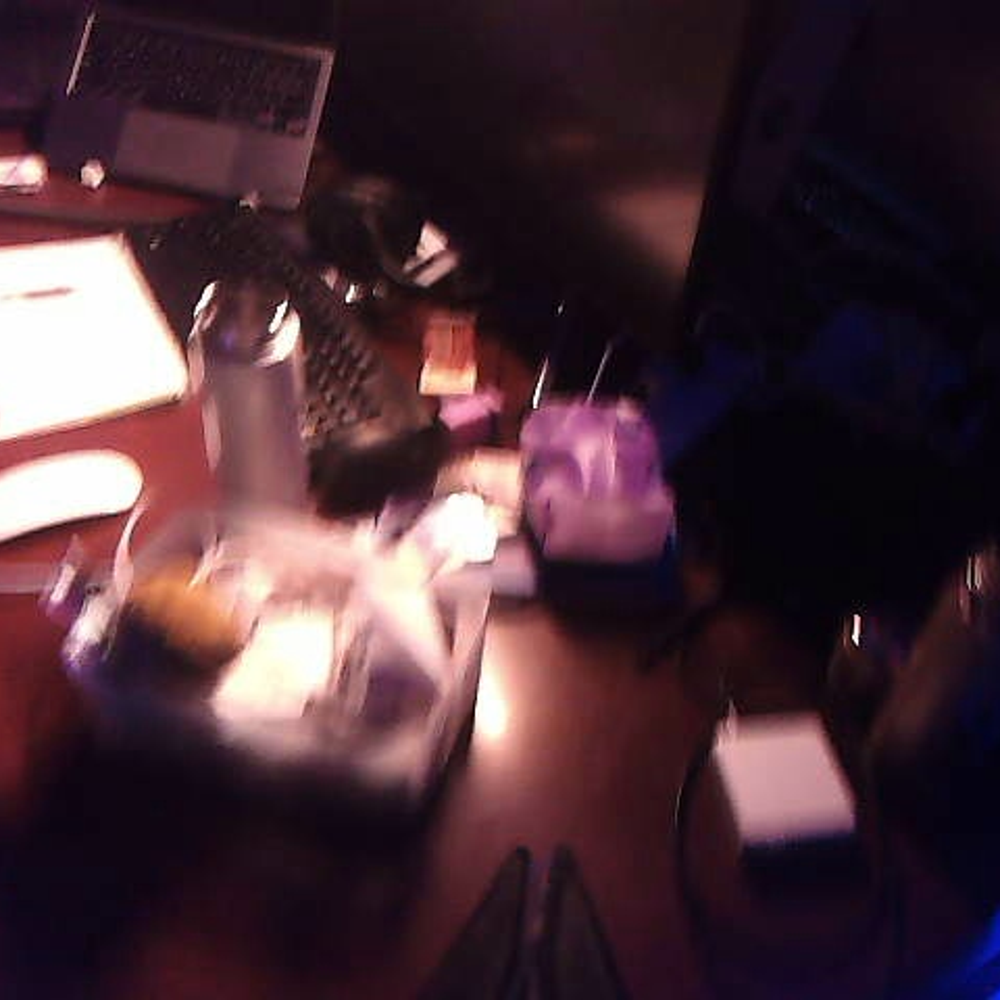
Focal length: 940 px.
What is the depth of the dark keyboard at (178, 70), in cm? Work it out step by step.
Actual span: about 28.1 cm
Edge pixels: (84, 53), (313, 96)
Apparent span = sqrt((313 - 84)^2 + (96 - 53)^2) = 233 px
Depth = focal length * actual span / apparent span = 940 * 28.1 / 233 = 113.4 cm
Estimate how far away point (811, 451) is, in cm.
94.1
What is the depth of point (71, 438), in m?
0.797
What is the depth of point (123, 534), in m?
0.718
